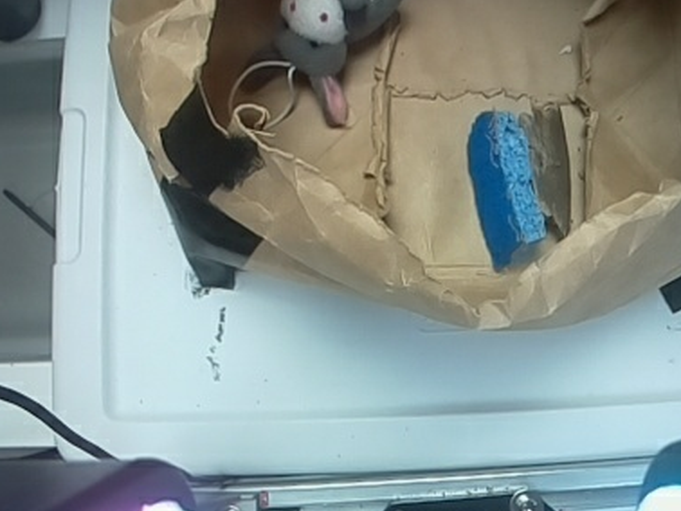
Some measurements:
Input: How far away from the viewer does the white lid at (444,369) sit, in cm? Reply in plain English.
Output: Roughly 29.0 centimeters from the viewpoint.
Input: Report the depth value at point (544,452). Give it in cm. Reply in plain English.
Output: Depth: 27.8 centimeters.
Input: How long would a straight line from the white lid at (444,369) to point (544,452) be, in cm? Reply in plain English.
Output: Roughly 6.4 centimeters.
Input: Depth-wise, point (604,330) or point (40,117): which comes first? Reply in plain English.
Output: The nearer one is point (604,330).
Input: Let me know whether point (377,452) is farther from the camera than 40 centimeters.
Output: No.
